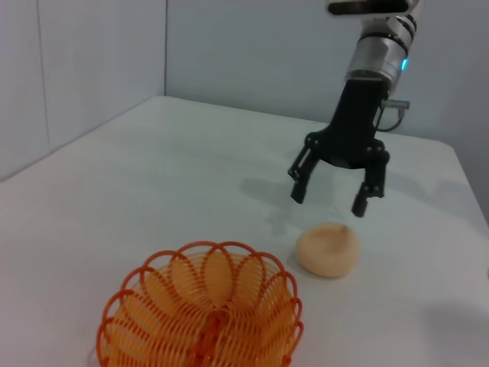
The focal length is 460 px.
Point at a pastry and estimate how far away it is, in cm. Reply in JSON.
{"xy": [326, 249], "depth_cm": 45.5}
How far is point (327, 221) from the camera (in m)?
0.567
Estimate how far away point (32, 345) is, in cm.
35.2
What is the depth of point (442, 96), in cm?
86.4
